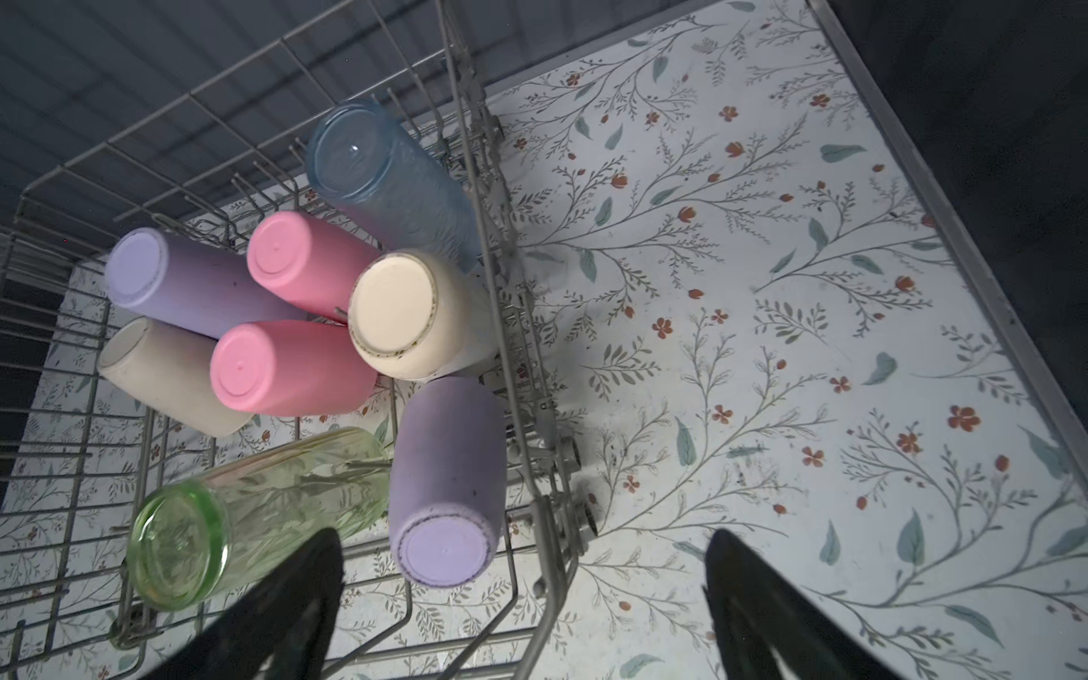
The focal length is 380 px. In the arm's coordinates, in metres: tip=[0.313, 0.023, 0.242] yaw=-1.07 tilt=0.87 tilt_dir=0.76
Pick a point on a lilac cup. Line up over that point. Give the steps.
Lilac cup: at (447, 477)
Going straight down, the gripper lands at: (606, 504)
Gap right in the image ≈ -0.065 m
Gap up in the image ≈ 0.017 m
Image right, in the arm's axes = (cos(yaw), sin(yaw)) = (cos(-1.07), sin(-1.07)) = (0.480, -0.877)
Image up, in the arm's axes = (-sin(yaw), cos(yaw)) = (0.877, 0.480)
Move = gap right × image right + gap up × image up = -0.065 × (0.480, -0.877) + 0.017 × (0.877, 0.480) = (-0.016, 0.065) m
Target = tip + move = (0.313, 0.023) + (-0.016, 0.065) = (0.297, 0.088) m
Distance to move = √((-0.016)² + 0.065²) = 0.067 m
Lined up before moving (within 0.02 m)? 0.067 ≥ 0.02, so no
